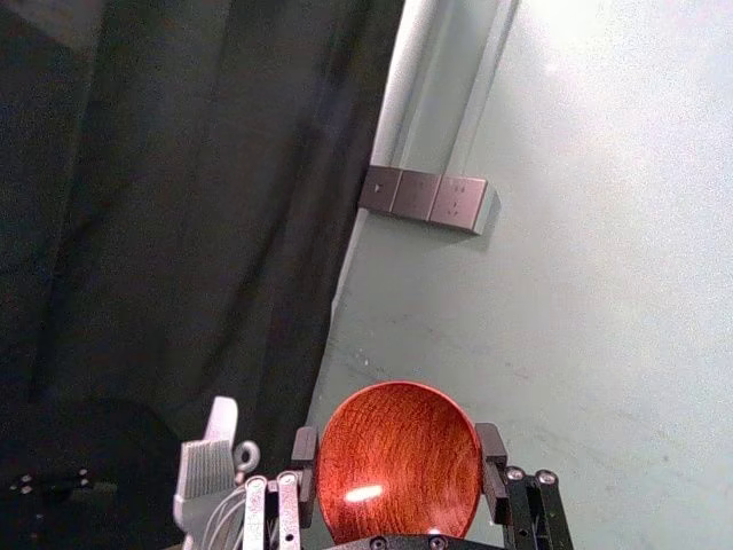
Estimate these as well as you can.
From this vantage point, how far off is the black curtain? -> About 772 millimeters.
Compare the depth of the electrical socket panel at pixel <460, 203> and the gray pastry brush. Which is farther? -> The electrical socket panel.
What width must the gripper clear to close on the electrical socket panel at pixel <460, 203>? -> About 82 millimeters.
